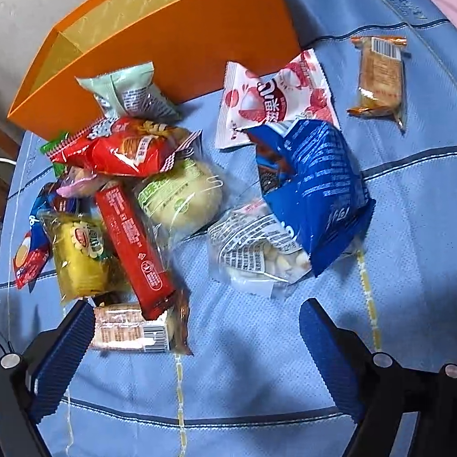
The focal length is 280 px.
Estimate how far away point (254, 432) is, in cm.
16.4
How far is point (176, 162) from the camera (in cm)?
22.3
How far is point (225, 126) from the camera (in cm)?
24.4
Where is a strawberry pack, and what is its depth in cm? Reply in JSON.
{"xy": [275, 101], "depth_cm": 21.7}
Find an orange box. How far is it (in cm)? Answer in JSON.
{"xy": [178, 28], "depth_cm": 19.6}
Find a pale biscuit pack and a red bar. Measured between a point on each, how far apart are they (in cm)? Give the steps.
Pale biscuit pack: at (128, 330), depth ≈ 20.6 cm
Red bar: at (132, 248), depth ≈ 21.9 cm
Difference across the image ≈ 6.5 cm
Depth difference = 21.9 − 20.6 = 1.3 cm
Straight-line distance = √(difference across the image² + depth difference²) = √(6.5² + 1.3²) = 6.6 cm
